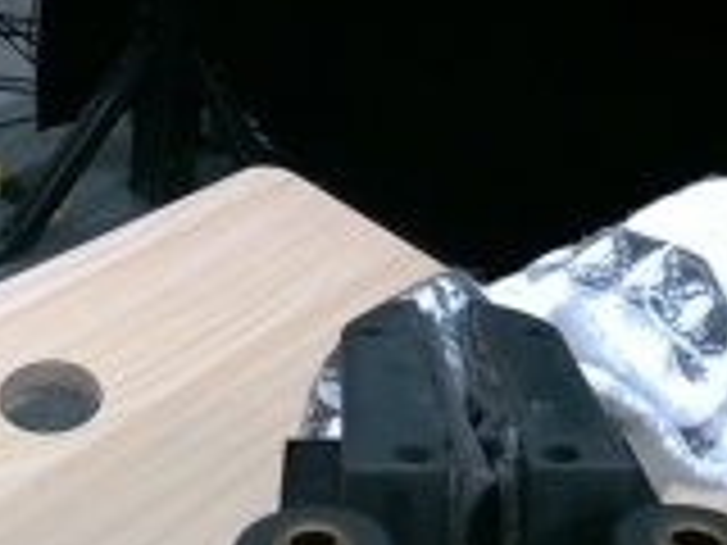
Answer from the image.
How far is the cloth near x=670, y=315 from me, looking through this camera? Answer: It's 0.16 meters away.
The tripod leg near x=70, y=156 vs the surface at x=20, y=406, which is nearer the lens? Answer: The surface at x=20, y=406, by the look of it.
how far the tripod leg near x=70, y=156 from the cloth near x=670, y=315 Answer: My estimate is 1.41 meters.
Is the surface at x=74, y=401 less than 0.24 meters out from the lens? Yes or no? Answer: No.
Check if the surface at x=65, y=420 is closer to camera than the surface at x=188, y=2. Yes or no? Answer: Yes.
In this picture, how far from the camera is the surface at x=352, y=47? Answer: Roughly 1.31 meters from the viewpoint.
